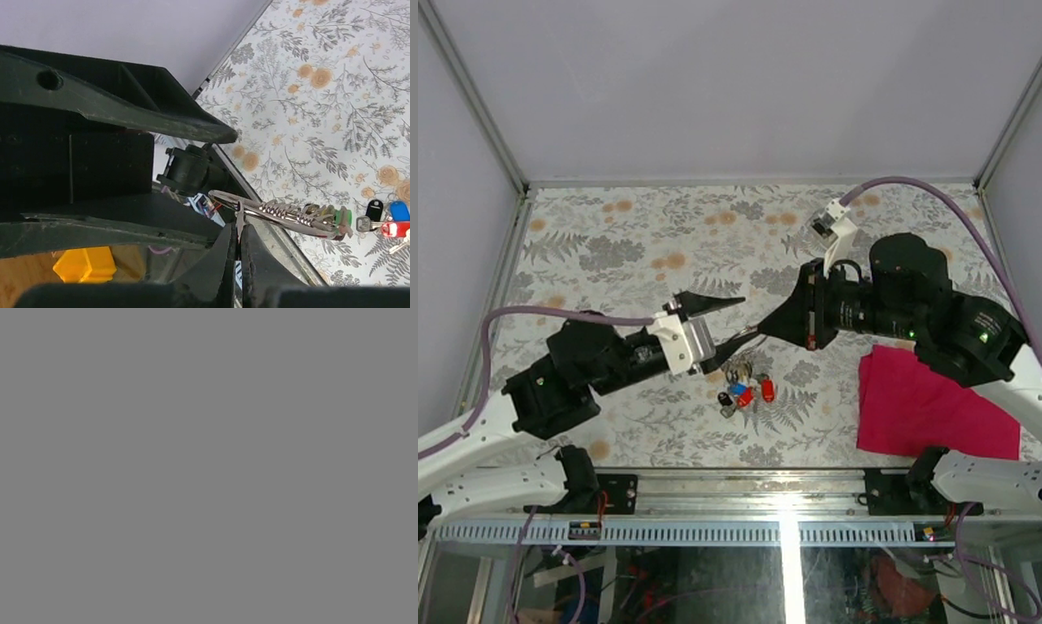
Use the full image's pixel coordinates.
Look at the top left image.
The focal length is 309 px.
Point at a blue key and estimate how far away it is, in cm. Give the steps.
Pixel: (400, 212)
Edges: (396, 201), (402, 221)
Size in the image = sqrt((402 - 396)^2 + (221 - 201)^2) = 21 px
Actual size: about 3.0 cm
Depth = focal length * actual size / size in the image = 309 * 3.0 / 21 = 44.1 cm
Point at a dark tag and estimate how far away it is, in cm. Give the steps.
Pixel: (374, 210)
Edges: (371, 221), (377, 199)
Size in the image = sqrt((377 - 371)^2 + (221 - 199)^2) = 23 px
Actual size: about 3.3 cm
Depth = focal length * actual size / size in the image = 309 * 3.3 / 23 = 44.3 cm
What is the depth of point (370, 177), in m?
0.47
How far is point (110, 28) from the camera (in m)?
0.62
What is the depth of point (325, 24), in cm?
58.0
